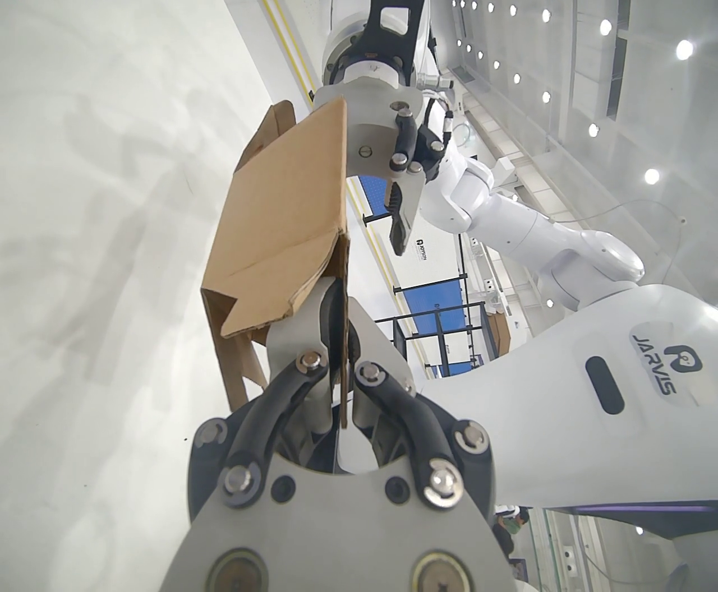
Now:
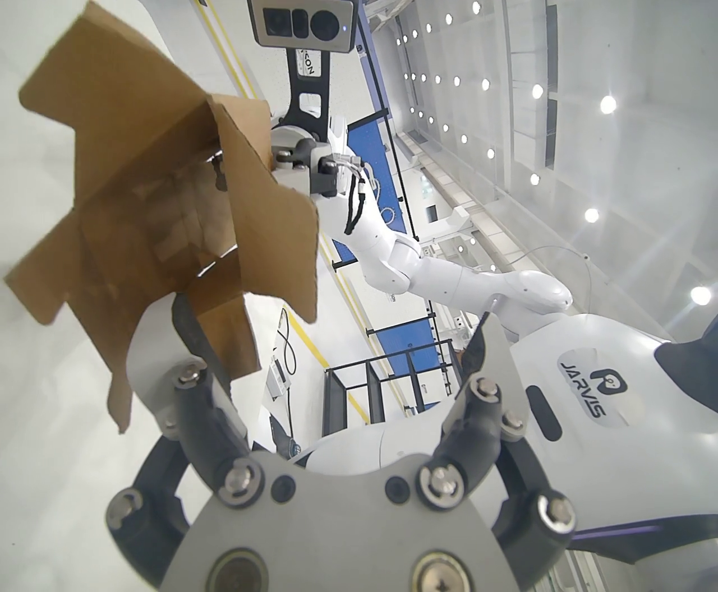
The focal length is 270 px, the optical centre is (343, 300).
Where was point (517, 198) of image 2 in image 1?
[571, 151]
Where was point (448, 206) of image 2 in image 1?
[491, 157]
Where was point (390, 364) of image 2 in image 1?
[414, 323]
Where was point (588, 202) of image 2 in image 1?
[649, 161]
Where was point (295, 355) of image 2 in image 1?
hidden
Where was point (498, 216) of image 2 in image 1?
[547, 170]
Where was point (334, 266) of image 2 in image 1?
[365, 220]
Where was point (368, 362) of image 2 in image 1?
[395, 320]
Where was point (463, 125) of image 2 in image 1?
[516, 63]
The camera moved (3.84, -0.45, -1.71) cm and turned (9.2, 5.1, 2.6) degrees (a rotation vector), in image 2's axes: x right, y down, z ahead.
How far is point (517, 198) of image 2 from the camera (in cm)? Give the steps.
Match in image 1: (571, 151)
Lens distortion: too large to triangulate
Depth ≈ 476.1 cm
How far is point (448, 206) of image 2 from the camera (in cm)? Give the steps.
Match in image 1: (491, 157)
Lens distortion: small
Corrected for the turn = (491, 157) rotated by (-9.2, -5.1, -2.6) degrees = (448, 208)
Parallax in y = 208 − 206 = 2 px, too small to triangulate
Depth ≈ 585.5 cm
